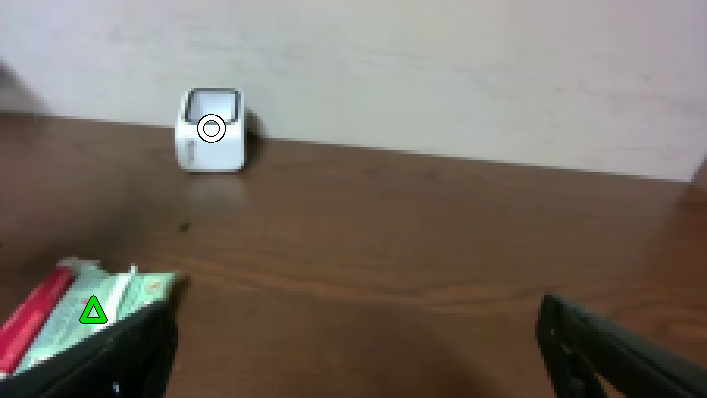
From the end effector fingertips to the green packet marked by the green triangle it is 252 millimetres.
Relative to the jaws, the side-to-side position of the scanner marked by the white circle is 185 millimetres left.
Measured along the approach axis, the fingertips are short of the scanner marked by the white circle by 393 millimetres.
